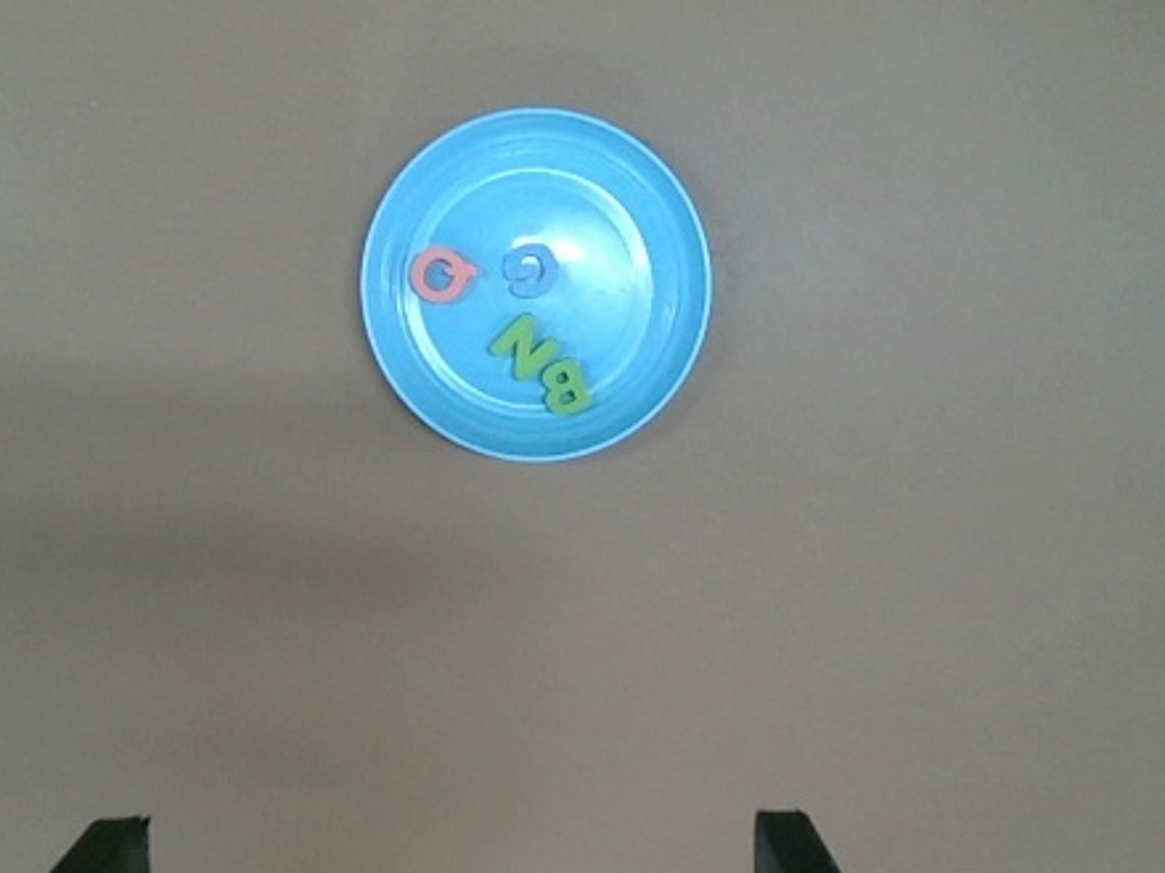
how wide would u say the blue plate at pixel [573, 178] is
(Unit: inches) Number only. 7.8
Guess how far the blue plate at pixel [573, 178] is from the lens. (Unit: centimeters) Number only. 58.6
